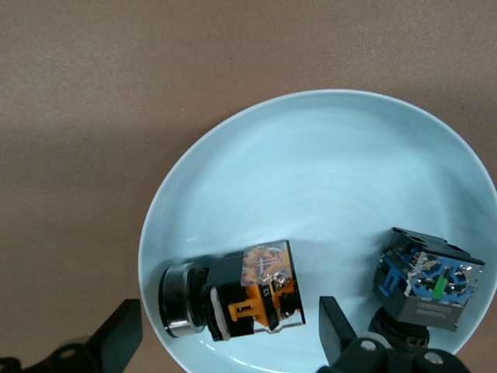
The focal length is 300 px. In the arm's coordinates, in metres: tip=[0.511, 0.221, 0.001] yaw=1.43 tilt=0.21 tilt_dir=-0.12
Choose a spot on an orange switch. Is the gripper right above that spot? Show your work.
Orange switch: at (237, 299)
Where the gripper would land: (232, 303)
Gap right in the image ≈ 0.004 m
Gap up in the image ≈ 0.019 m
Image right, in the arm's axes = (cos(yaw), sin(yaw)) = (cos(1.43), sin(1.43)) = (0.140, 0.990)
Image up, in the arm's axes = (-sin(yaw), cos(yaw)) = (-0.990, 0.140)
Move = gap right · image right + gap up · image up = 0.004 · (0.140, 0.990) + 0.019 · (-0.990, 0.140) = (-0.018, 0.007) m
New position = tip + move = (0.511, 0.221) + (-0.018, 0.007) = (0.493, 0.228) m
Length of the move = √((-0.018)² + 0.007²) = 0.019 m
Lined up (within 0.02 m)? 0.019 < 0.02, so yes
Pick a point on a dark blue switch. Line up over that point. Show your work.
Dark blue switch: at (429, 282)
Where the gripper would land: (232, 303)
Gap right in the image ≈ 0.096 m
Gap up in the image ≈ 0.021 m
Image right, in the arm's axes = (cos(yaw), sin(yaw)) = (cos(1.43), sin(1.43)) = (0.140, 0.990)
Image up, in the arm's axes = (-sin(yaw), cos(yaw)) = (-0.990, 0.140)
Move = gap right · image right + gap up · image up = 0.096 · (0.140, 0.990) + 0.021 · (-0.990, 0.140) = (-0.007, 0.098) m
New position = tip + move = (0.511, 0.221) + (-0.007, 0.098) = (0.504, 0.319) m
Length of the move = √((-0.007)² + 0.098²) = 0.098 m
Lined up before the move (within 0.02 m)? 0.098 ≥ 0.02, so no
